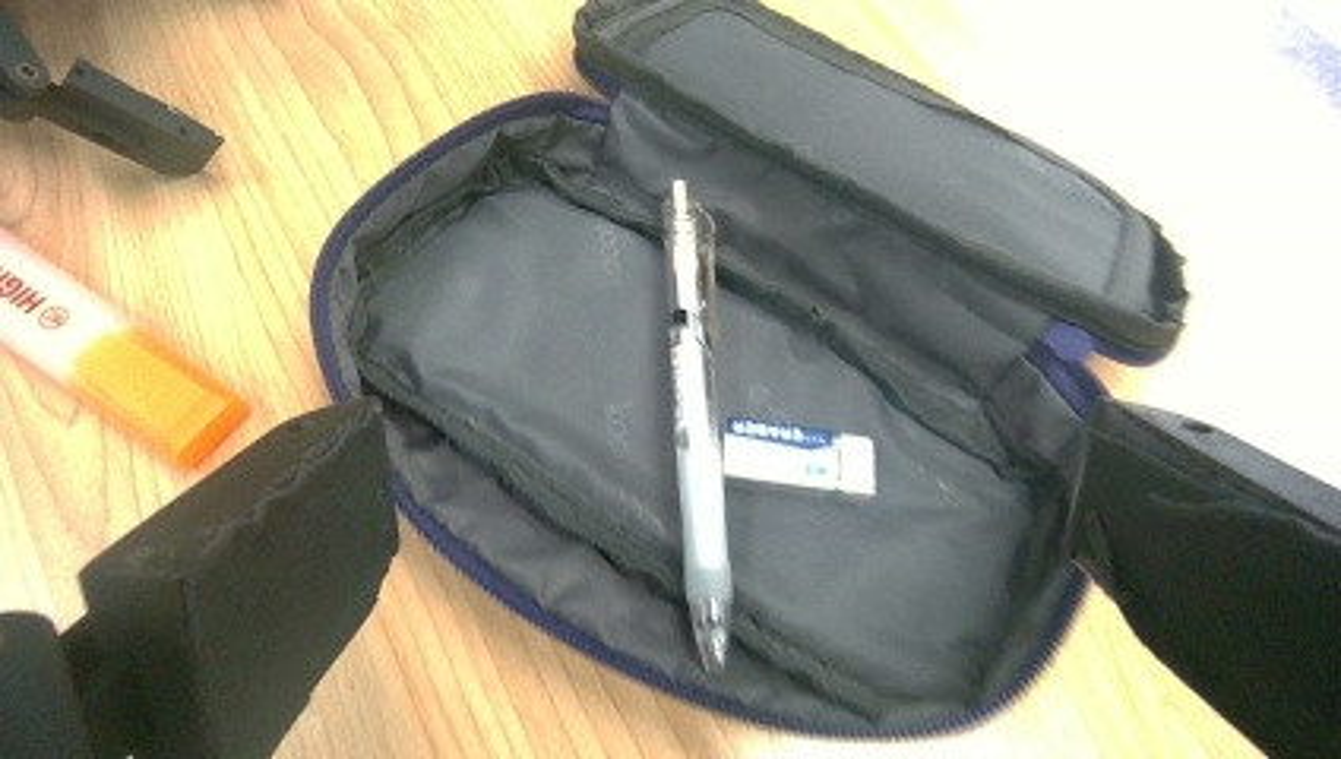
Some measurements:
The direct distance between the open black fabric pencil case @ (523, 333) and the eraser @ (801, 460) works out to nine centimetres.
The true length of the eraser, not its pixel size, is four centimetres.
The estimated depth of the highlighter from the camera is nineteen centimetres.
